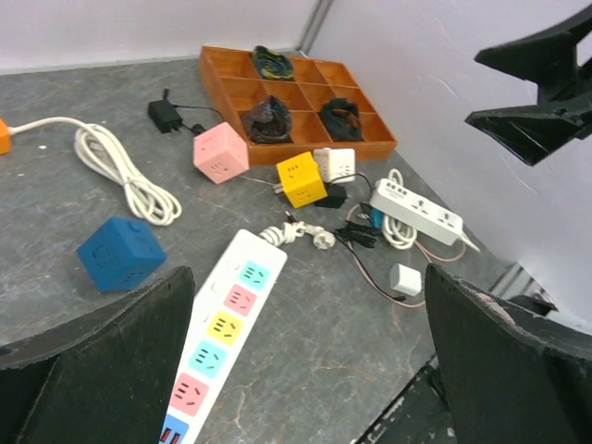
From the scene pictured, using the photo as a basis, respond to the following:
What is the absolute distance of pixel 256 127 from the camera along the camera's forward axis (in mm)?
651

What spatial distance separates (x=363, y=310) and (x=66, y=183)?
45.0 centimetres

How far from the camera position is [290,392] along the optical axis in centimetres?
48.9

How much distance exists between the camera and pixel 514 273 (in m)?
0.805

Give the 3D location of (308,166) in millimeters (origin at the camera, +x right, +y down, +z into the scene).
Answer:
(20, -87, 627)

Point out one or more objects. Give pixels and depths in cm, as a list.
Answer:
- strip (240, 294): 50.6 cm

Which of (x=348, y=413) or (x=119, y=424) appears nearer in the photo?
(x=119, y=424)

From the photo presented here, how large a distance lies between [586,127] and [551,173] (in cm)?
47.0

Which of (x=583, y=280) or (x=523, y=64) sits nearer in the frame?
(x=523, y=64)

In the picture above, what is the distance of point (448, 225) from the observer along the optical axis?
0.659m

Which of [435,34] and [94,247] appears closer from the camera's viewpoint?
[94,247]

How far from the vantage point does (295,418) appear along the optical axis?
473mm

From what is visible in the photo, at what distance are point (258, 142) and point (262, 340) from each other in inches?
12.48

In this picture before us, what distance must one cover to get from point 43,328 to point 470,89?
80.2 cm

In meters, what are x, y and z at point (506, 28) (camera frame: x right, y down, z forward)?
(0.380, -0.350, 0.701)

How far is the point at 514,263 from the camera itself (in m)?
0.829

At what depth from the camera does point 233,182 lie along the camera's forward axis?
652 mm

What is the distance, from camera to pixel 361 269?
64.8cm
